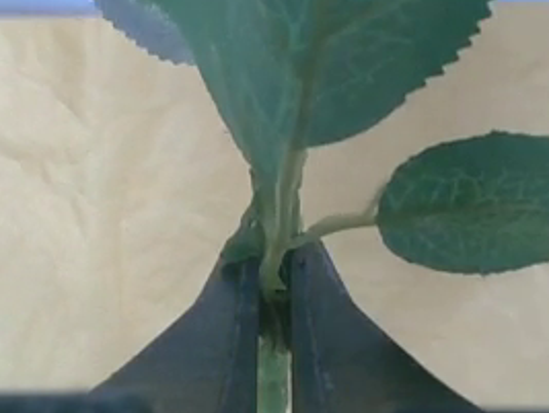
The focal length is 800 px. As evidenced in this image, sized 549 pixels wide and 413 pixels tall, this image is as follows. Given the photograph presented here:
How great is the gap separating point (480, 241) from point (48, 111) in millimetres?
173

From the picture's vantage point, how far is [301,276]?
12.1cm

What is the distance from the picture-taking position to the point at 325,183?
24.6 centimetres

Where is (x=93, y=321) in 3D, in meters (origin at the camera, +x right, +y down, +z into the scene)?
(-0.058, 0.037, 0.262)

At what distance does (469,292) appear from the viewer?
9.52 inches

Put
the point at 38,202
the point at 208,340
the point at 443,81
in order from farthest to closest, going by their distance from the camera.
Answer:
the point at 38,202
the point at 443,81
the point at 208,340

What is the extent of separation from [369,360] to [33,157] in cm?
19.5

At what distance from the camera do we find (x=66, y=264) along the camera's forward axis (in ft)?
0.859

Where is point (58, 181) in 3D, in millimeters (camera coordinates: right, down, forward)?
(-70, -8, 260)

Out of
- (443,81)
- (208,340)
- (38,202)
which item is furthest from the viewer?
(38,202)

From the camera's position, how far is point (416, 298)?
24.4 centimetres

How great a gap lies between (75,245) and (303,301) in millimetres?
165

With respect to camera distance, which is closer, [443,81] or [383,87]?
[383,87]

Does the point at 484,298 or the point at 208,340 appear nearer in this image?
the point at 208,340

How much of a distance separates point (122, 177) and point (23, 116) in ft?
0.127

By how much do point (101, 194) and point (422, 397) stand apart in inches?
7.62

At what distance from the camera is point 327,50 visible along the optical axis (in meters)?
0.100

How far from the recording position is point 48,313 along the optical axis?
26.4 cm

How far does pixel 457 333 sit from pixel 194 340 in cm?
16.2

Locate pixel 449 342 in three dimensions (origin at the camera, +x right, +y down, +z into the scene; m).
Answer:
(0.053, 0.041, 0.244)

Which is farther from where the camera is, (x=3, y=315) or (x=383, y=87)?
(x=3, y=315)

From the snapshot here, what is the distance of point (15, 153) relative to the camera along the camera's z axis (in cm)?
26.1

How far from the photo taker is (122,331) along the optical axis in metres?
0.261
